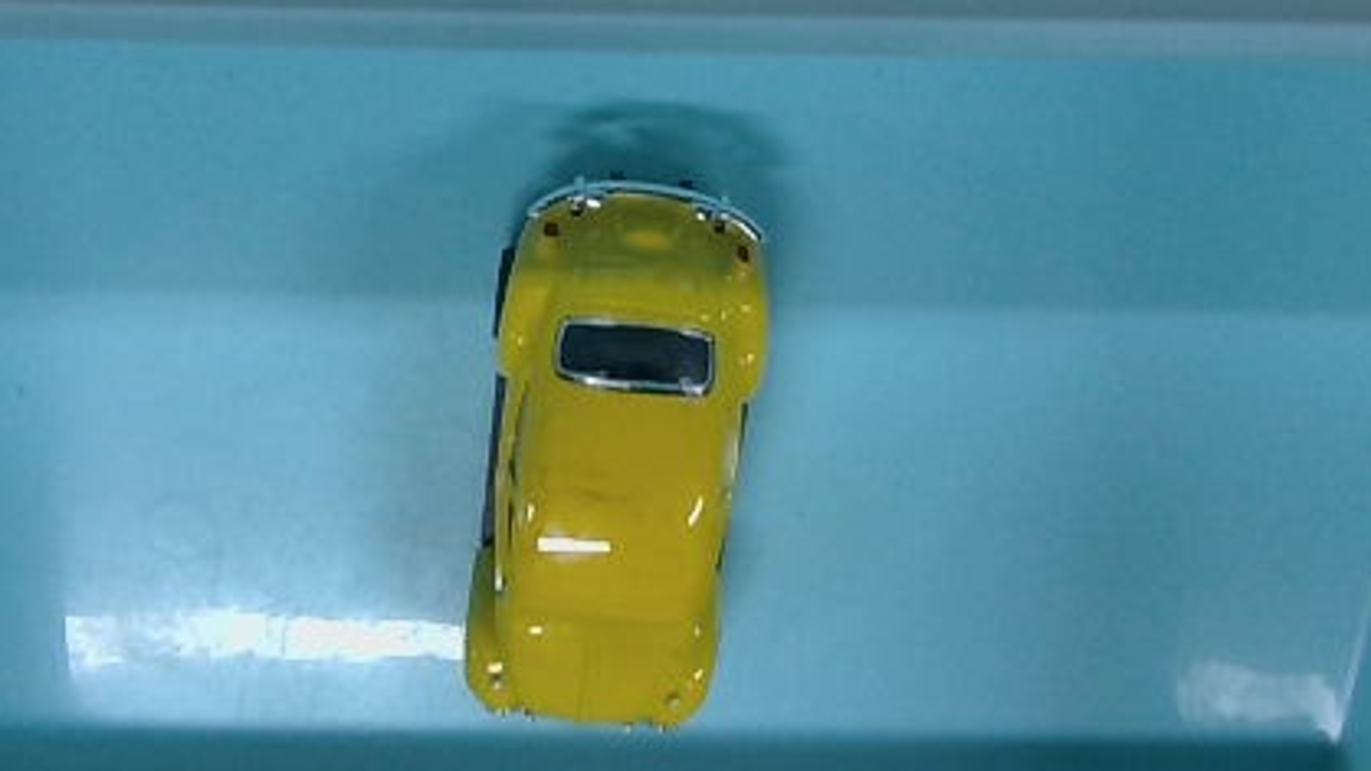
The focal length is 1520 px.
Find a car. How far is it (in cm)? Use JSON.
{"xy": [631, 287], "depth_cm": 25.0}
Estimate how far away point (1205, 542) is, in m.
0.296
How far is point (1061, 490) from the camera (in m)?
0.292
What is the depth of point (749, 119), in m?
0.265
